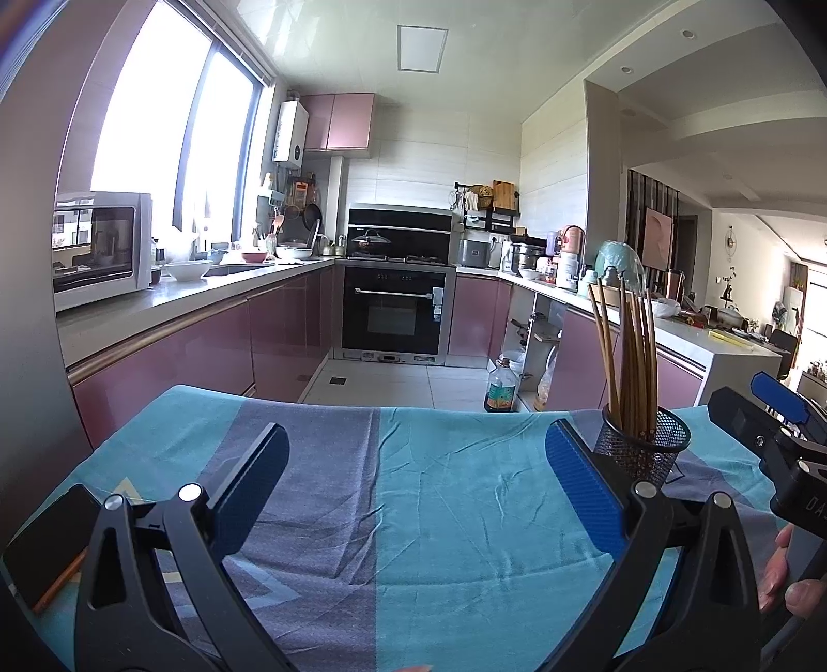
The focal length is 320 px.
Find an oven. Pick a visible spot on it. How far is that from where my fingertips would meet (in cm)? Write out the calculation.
Where the fingertips would meet: at (417, 417), depth ≈ 13.1 cm
Oven: at (397, 309), depth ≈ 238.2 cm
Ahead = object depth - fingertip depth = 238.2 - 13.1 = 225.1 cm
Right of the fingertips ≈ -14.9 cm
Down from the fingertips ≈ -22.0 cm
Total distance = √(ahead² + right² + down²) = √(225.1² + (-14.9)² + (-22.0)²) = 226.7 cm
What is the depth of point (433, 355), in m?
2.50
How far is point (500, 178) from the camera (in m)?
2.61
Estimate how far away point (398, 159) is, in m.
2.54
